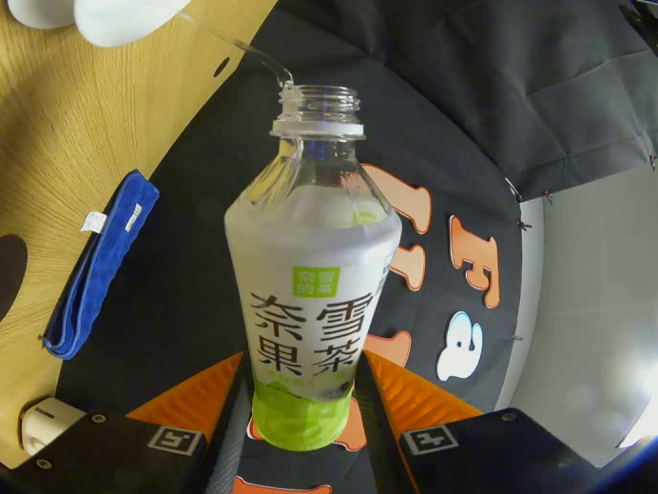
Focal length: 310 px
I'd like to know the width of the bottle.
=> 1.8 inches
